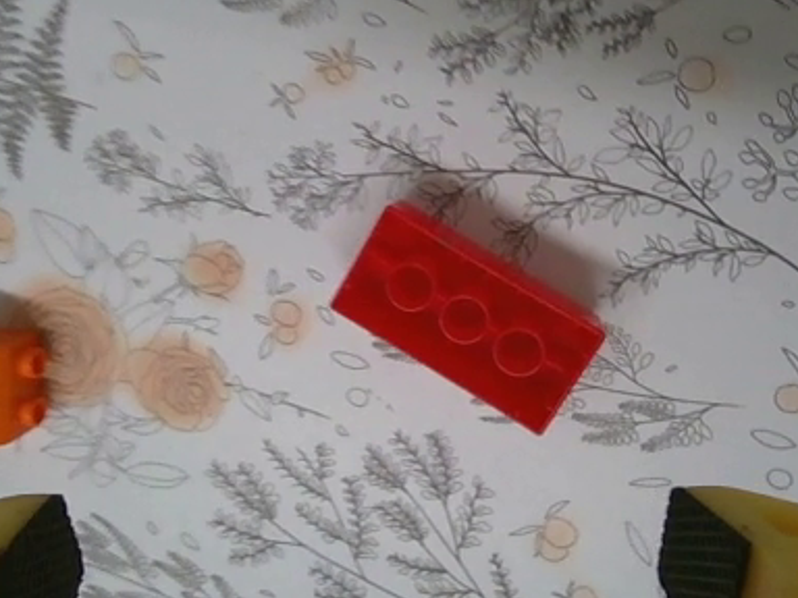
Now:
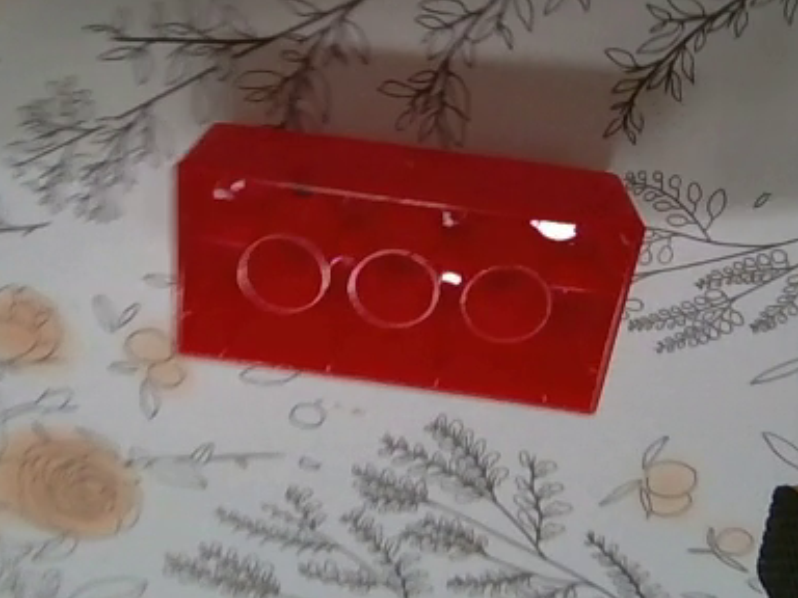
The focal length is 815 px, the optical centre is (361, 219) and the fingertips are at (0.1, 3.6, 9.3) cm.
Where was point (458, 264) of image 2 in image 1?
[502, 321]
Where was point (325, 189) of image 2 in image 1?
[455, 250]
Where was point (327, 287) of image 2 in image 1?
[429, 304]
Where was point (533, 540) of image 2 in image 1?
[457, 545]
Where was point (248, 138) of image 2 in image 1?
[418, 213]
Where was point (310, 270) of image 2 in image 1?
[425, 292]
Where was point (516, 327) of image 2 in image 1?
[518, 367]
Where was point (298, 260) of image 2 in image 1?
[420, 284]
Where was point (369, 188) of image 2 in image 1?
[475, 261]
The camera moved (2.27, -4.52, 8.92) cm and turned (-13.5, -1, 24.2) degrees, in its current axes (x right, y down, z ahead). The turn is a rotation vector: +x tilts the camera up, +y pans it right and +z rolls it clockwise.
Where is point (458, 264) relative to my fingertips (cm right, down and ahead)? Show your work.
In image 1: (502, 321)
Lens distortion: small
Without the rotation = (502, 321) rotated by (13.5, 1, -24.2) degrees = (507, 63)
Parallax in y = 63 - 264 = -201 px
Pixels from centre = 63 - 219 = -156 px
Depth = (focal length × move down - pixels from centre × move ahead) / parallax = (815 × (-4.52) - (-156) × 8.92) / (-201) = (-3683.8 - (-1391.52)) / (-201) = -2292.28 / (-201) = 11.4 cm
Right of the camera = (x - centre x) × depth / focal length = (458 - 361) × 11.4 / 815 = 1.4 cm
Down from the camera = (y - centre y) × depth / focal length = (264 - 219) × 11.4 / 815 = 0.6 cm
Offset = (right, down, depth) - fingertips = (1.4, 0.6, 11.4) - (0.1, 3.6, 9.3) = (1.3, -3.0, 2.1) cm
Between the fingers? no
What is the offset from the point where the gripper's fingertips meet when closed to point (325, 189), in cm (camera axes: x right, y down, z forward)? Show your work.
In image 1: (455, 250)
Lens distortion: small
Without the rotation = (455, 250) rotated by (13.5, 1, -24.2) degrees = (435, 16)
Parallax in y = 16 - 189 = -173 px
Pixels from centre = 16 - 219 = -203 px
Depth = (focal length × move down - pixels from centre × move ahead) / parallax = (815 × (-4.52) - (-203) × 8.92) / (-173) = (-3683.8 - (-1810.76)) / (-173) = -1873.04 / (-173) = 10.8 cm
Right of the camera = (x - centre x) × depth / focal length = (325 - 361) × 10.8 / 815 = -0.5 cm
Down from the camera = (y - centre y) × depth / focal length = (189 - 219) × 10.8 / 815 = -0.4 cm
Offset = (right, down, depth) - fingertips = (-0.5, -0.4, 10.8) - (0.1, 3.6, 9.3) = (-0.6, -4.0, 1.5) cm
Between the fingers? no
